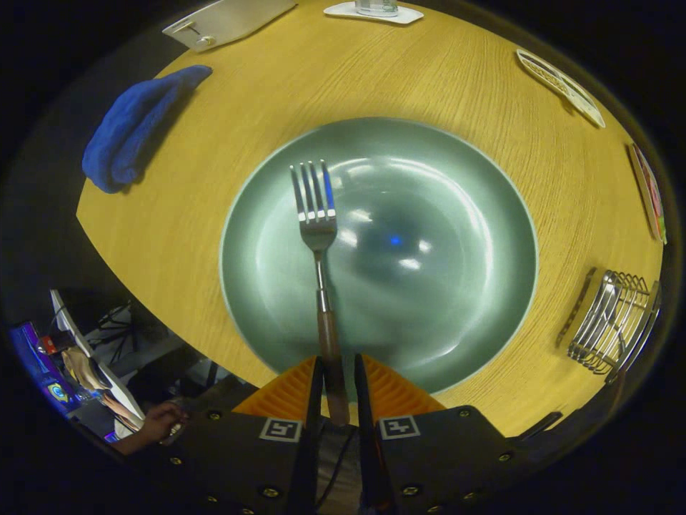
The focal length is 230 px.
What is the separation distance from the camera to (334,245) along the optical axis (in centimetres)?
14.8

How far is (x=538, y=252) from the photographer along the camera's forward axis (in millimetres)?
110

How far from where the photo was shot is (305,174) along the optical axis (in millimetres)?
136

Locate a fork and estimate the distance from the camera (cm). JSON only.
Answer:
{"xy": [318, 236], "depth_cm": 14.3}

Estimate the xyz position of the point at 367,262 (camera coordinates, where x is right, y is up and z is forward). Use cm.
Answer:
(1.6, -0.4, 14.8)

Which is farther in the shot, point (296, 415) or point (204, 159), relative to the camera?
point (204, 159)

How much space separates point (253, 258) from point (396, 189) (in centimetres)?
10.5

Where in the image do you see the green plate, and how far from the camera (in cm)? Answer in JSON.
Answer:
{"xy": [448, 179], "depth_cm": 13.3}

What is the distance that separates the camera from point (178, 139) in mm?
161

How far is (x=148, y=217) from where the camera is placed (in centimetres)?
17.1

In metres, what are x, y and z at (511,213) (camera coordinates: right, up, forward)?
(0.108, 0.033, 0.119)

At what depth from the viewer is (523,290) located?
0.12 m

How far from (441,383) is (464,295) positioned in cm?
7.4

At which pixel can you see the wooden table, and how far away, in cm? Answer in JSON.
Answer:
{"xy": [219, 114], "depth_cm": 15.4}

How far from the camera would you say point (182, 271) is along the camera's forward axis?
0.560 ft

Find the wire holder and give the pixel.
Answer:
(612, 325)

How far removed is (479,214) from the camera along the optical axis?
0.13 m

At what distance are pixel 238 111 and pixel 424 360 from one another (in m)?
0.28

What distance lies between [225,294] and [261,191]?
76mm

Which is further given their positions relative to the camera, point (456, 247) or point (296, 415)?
point (456, 247)
